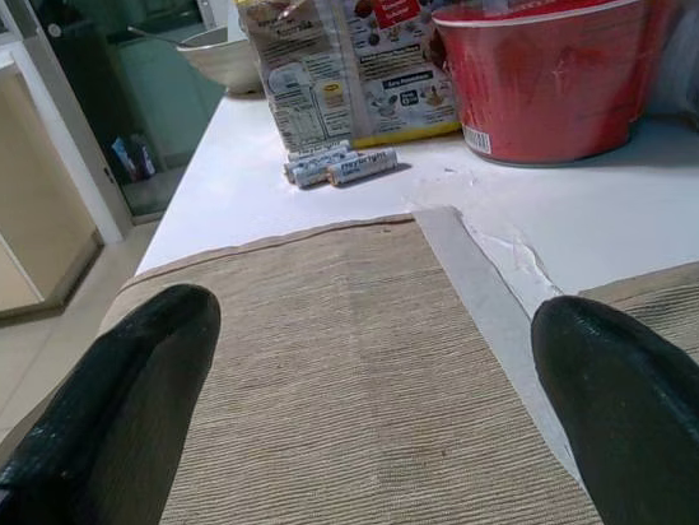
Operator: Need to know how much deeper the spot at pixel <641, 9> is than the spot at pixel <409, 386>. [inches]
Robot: 2.9 inches
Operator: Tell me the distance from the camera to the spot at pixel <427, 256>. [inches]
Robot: 9.5 inches
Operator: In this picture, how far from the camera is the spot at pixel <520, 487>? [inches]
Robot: 5.4 inches
